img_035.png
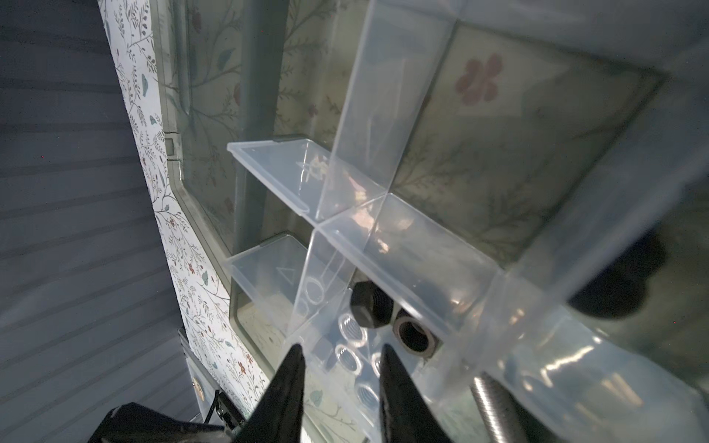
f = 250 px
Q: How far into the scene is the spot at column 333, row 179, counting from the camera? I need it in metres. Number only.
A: 0.083
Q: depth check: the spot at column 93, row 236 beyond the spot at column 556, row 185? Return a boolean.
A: True
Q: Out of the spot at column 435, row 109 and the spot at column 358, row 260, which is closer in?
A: spot at column 358, row 260
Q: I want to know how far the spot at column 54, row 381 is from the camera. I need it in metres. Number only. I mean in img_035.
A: 0.455
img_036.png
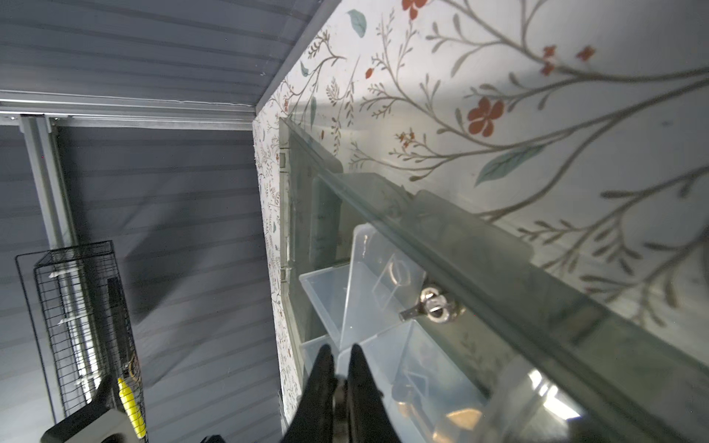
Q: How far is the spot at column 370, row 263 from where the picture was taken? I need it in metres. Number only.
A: 0.116
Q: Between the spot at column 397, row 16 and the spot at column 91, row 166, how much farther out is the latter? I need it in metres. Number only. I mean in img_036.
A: 0.355
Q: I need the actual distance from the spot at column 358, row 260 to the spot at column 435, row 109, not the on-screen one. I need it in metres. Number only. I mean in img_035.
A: 0.072
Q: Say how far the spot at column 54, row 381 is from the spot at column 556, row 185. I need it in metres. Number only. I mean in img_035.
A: 0.767
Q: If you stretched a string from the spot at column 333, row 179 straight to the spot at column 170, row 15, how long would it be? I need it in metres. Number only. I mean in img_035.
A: 0.258
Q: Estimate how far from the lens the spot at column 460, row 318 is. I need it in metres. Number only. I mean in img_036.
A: 0.132
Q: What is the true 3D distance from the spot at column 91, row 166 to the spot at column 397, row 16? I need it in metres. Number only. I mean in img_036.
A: 0.643
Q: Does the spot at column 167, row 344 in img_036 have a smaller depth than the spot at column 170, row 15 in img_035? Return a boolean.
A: False
